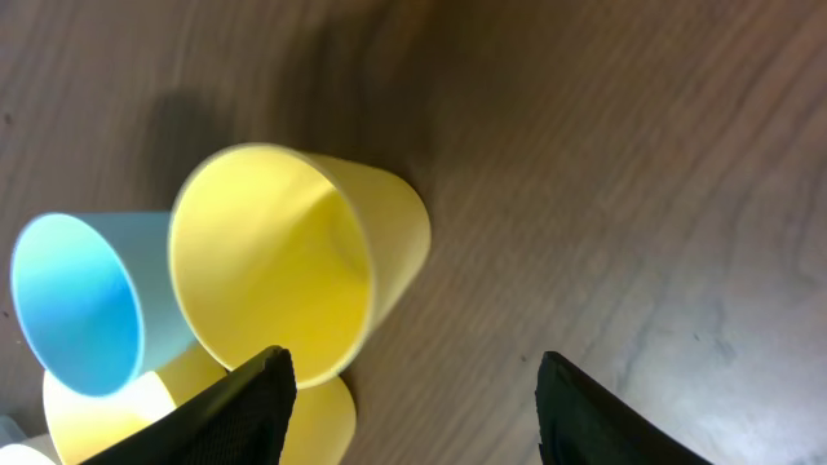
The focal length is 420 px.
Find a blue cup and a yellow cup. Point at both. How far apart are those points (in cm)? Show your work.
Blue cup: pixel (107, 331), depth ≈ 18.8 cm
Yellow cup: pixel (300, 227), depth ≈ 18.8 cm
Difference across the image ≈ 9.9 cm
Depth difference = 18.8 - 18.8 = 0.0 cm
Straight-line distance = sqrt(difference across the image^2 + depth difference^2) = sqrt(9.9^2 + 0.0^2) = 9.9 cm
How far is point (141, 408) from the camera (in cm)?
28.4
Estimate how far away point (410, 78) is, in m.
0.184
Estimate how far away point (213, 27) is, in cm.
21.7
